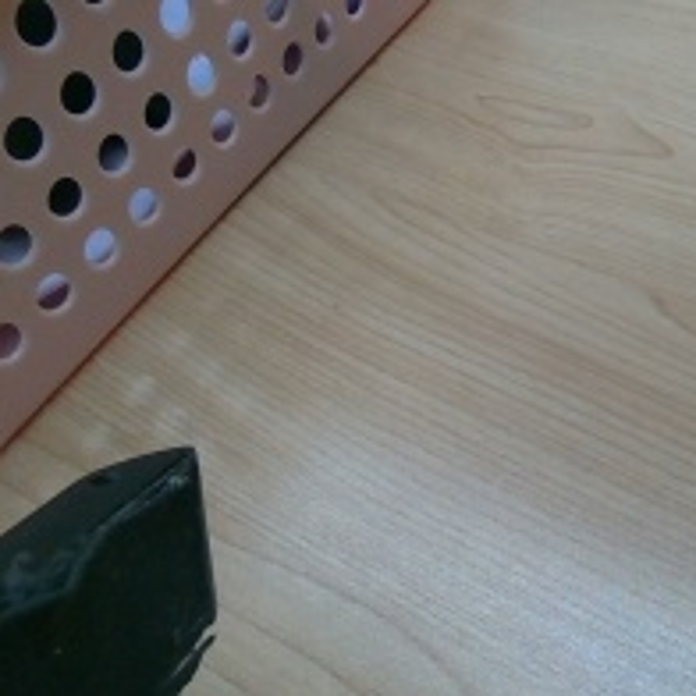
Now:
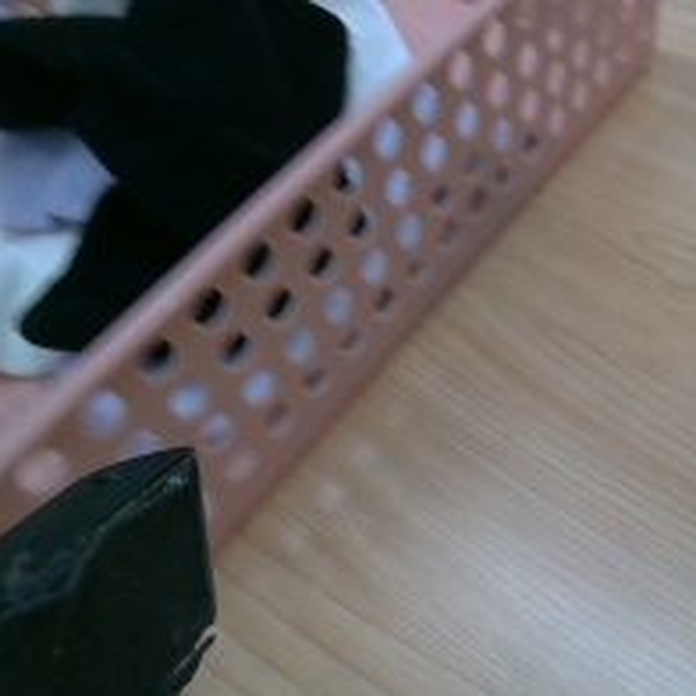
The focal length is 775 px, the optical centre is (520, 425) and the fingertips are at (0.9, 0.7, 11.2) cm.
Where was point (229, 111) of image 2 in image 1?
out of view
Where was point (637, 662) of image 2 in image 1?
[491, 535]
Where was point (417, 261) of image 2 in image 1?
[231, 140]
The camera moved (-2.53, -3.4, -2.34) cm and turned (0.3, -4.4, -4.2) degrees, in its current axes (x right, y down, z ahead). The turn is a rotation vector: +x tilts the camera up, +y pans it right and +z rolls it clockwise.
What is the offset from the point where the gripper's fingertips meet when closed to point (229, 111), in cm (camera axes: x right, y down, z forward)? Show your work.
In image 1: out of view, so can't triangulate
Depth ≈ 22.9 cm
Right of the camera = (x − centre x) × depth ÷ focal length = (229 − 520) × 22.9 ÷ 775 = -8.6 cm
Down from the camera = (y − centre y) × depth ÷ focal length = (111 − 425) × 22.9 ÷ 775 = -9.3 cm
From the fingertips = (right, down, depth) − fingertips = (-8.6, -9.3, 22.9) − (0.9, 0.7, 11.2) = (-9.5, -10.0, 11.7) cm
Is that point where the fingertips would close? no
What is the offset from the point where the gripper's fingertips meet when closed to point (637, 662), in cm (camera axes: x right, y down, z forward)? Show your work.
In image 1: (491, 535)
Lens distortion: small
With the camera's turn undone = (491, 535) rotated by (-0.3, 4.4, 4.2) degrees = (542, 539)
Disparity in y = 539 − 662 = -123 px
Pixels from centre = 539 − 425 = 114 px
Depth = (focal length × move down − pixels from centre × move ahead) ÷ disparity = (775 × (-3.4) − 114 × (-2.34)) ÷ (-123) = (-2635 − (-266.76)) ÷ (-123) = -2368.24 ÷ (-123) = 19.3 cm
Right of the camera = (x − centre x) × depth ÷ focal length = (637 − 520) × 19.3 ÷ 775 = 2.9 cm
Down from the camera = (y − centre y) × depth ÷ focal length = (662 − 425) × 19.3 ÷ 775 = 5.9 cm
From the fingertips = (right, down, depth) − fingertips = (2.9, 5.9, 19.3) − (0.9, 0.7, 11.2) = (2.0, 5.2, 8.1) cm
Is that point where the fingertips would close? no
